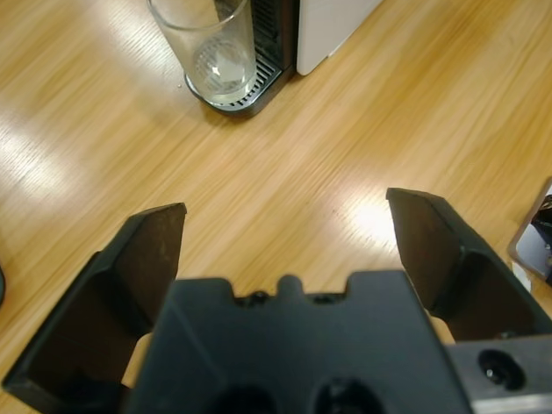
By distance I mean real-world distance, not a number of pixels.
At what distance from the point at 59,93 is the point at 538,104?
539 millimetres

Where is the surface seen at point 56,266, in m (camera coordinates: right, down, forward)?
(-0.212, 0.057, 0.252)

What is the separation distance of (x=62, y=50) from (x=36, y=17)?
2.91 inches

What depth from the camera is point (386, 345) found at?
0.044 meters

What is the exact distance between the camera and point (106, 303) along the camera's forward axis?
74 mm

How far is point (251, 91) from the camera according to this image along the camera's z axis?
0.870 feet

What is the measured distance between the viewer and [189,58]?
0.699ft

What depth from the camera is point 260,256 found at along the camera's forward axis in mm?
251

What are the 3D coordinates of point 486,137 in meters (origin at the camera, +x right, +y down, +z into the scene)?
(0.226, -0.075, 0.277)

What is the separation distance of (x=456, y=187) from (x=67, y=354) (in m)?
0.316

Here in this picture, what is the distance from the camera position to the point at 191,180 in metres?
0.271

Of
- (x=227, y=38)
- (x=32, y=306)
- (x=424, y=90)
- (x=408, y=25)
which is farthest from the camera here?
(x=408, y=25)

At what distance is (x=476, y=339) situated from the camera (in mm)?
72

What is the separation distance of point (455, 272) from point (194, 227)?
0.746 ft

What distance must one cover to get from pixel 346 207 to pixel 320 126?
92 mm

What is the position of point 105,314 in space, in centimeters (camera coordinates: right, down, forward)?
(-4.9, 3.1, 7.4)

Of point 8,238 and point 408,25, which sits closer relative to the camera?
point 8,238

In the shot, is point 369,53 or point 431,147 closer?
point 431,147

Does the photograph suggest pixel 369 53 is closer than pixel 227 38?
No

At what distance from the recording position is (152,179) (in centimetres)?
27.2

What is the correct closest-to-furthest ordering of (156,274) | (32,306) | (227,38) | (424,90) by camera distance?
(156,274) → (227,38) → (32,306) → (424,90)

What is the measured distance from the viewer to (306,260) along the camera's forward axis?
24.9 cm

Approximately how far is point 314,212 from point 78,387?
221mm
